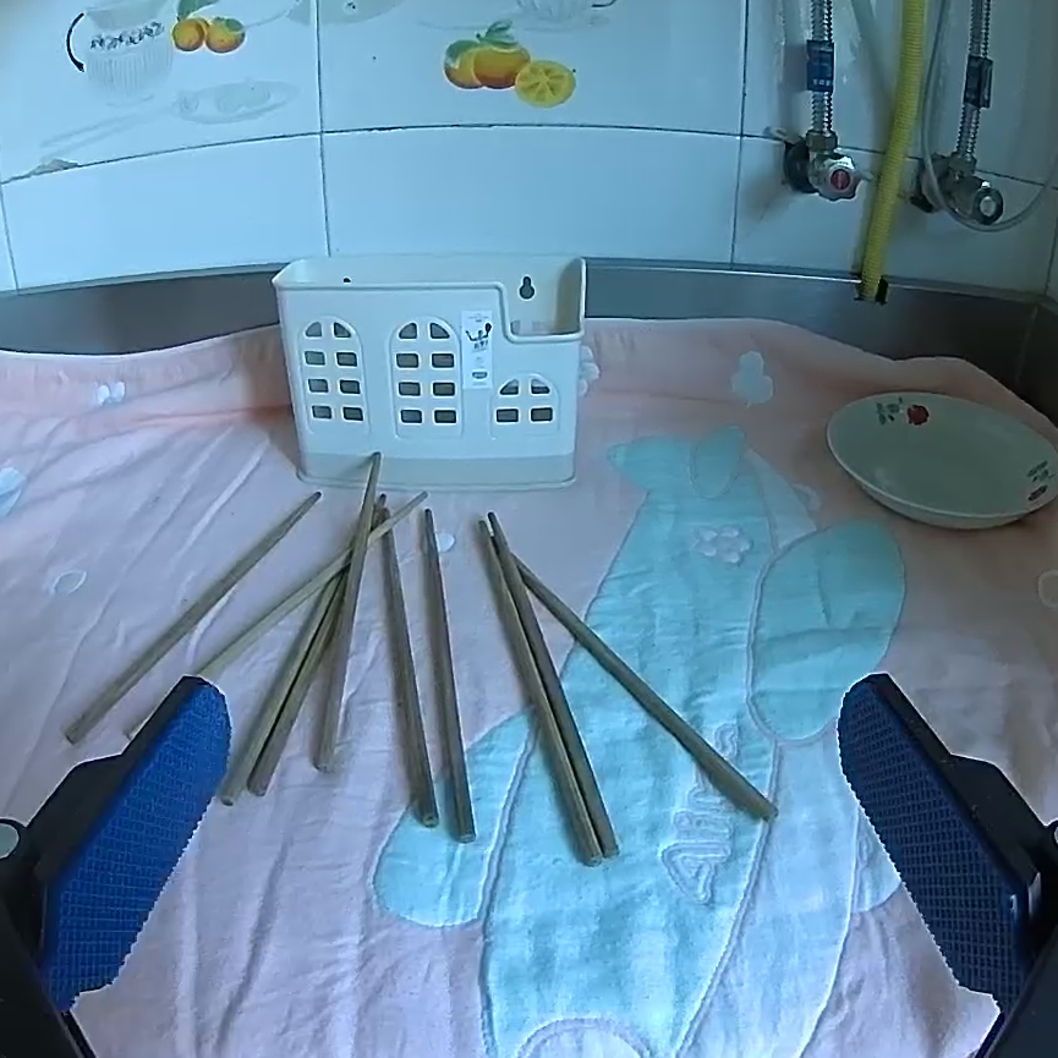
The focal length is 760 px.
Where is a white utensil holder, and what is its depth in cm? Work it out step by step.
Pixel: (444, 366)
Edge pixels: (288, 373), (579, 373)
Size in pixels = 579 - 288 = 291 px
Physical size ≈ 18.8 cm
Depth = focal length × physical size / size in pixels = 760 × 18.8 / 291 = 49.1 cm
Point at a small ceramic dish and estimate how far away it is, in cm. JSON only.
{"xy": [941, 460], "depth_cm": 51.3}
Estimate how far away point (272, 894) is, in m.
0.25
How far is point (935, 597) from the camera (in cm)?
39.3
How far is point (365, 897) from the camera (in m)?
0.25
